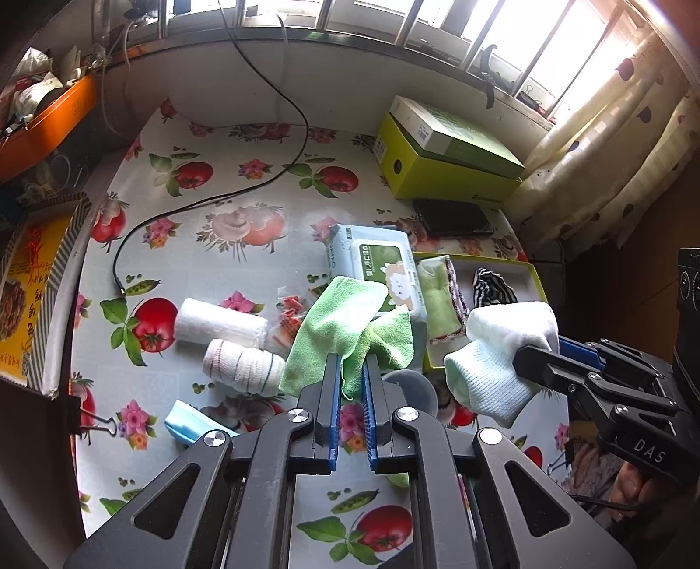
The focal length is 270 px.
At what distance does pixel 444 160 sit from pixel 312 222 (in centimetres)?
22.8

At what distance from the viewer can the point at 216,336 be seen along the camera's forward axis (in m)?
0.249

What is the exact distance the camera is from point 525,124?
0.442 m

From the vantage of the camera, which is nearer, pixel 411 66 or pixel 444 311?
pixel 444 311

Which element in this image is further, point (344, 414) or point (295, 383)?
point (344, 414)

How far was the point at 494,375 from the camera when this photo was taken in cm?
12.9

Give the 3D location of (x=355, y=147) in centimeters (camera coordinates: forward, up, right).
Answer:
(47.9, 29.0, 1.4)

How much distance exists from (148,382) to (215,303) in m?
0.124

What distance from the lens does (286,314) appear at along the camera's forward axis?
0.910ft

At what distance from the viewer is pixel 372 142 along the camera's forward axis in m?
0.494

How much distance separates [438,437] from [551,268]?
2.971 feet

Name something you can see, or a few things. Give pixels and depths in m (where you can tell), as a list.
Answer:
- green cloth (345, 326): 0.123 m
- blue mask (194, 427): 0.188 m
- black cable (207, 200)

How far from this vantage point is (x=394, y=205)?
0.426 metres

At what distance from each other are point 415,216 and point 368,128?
0.227m

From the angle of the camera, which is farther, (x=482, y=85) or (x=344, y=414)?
(x=482, y=85)

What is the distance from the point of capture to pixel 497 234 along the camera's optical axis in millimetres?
473

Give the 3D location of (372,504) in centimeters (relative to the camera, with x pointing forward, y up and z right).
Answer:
(22.7, -23.0, 2.7)

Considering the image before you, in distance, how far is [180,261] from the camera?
0.292 meters
